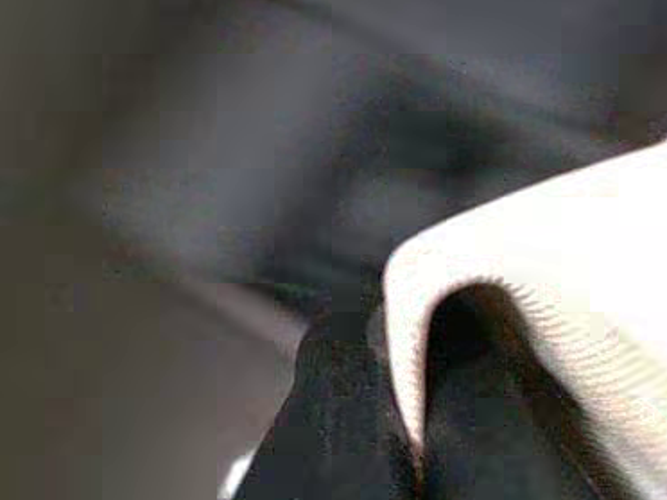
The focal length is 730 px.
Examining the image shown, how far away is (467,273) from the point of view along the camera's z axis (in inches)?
2.78

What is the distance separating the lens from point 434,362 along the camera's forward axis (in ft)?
0.225

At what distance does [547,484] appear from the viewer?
0.060 meters

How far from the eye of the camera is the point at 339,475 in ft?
0.198

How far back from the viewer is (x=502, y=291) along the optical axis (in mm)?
70

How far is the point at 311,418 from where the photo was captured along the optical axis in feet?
0.221

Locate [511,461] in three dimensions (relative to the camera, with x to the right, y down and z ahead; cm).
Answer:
(1.5, 1.7, 6.0)

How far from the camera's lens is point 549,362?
6.9 cm

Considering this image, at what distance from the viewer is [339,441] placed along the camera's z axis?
0.063 m

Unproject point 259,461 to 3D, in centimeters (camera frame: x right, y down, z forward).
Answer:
(-0.7, 2.0, 6.8)

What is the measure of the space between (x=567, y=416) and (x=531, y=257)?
0.64 inches

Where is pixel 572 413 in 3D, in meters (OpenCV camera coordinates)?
(0.022, 0.015, 0.068)

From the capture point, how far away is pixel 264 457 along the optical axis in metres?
0.067
